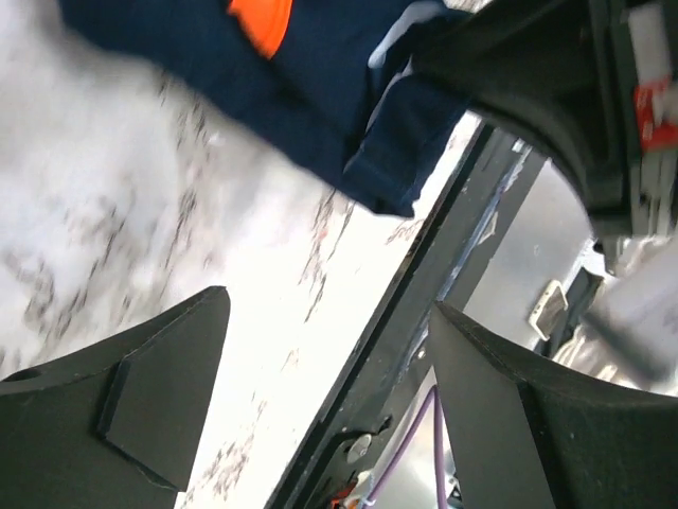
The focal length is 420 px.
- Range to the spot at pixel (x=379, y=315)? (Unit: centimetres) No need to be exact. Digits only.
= 31
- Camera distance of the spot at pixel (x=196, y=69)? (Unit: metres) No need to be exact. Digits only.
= 0.14
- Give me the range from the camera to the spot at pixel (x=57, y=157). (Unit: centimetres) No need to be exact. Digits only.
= 12
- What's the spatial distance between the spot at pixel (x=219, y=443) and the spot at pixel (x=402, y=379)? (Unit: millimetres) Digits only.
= 191
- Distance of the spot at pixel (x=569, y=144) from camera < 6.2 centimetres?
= nope
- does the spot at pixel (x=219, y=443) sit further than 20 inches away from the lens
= nope
